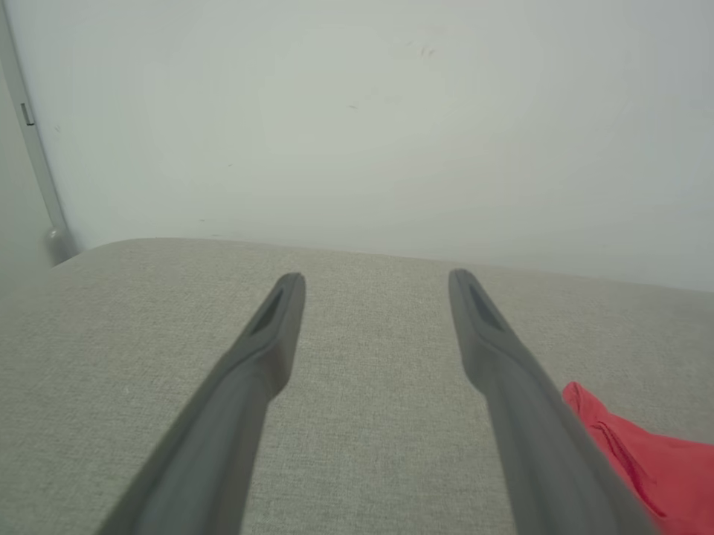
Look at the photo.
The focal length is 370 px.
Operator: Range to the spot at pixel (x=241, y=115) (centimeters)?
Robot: 60.7 centimeters
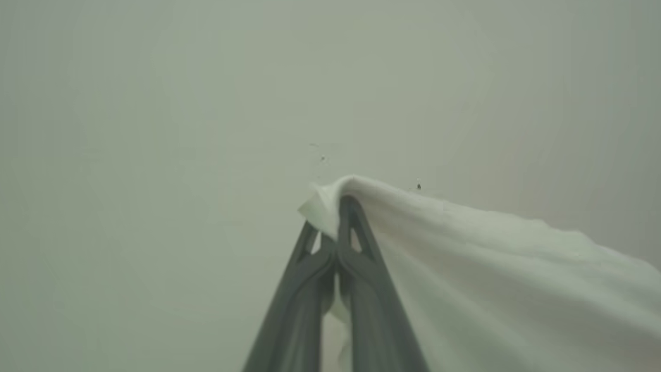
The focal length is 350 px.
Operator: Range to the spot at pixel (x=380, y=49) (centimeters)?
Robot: 32.4 centimeters
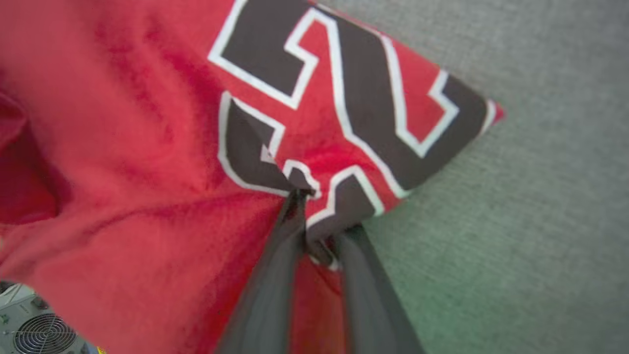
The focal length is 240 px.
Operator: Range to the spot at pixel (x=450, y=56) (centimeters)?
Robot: 7.3 centimeters
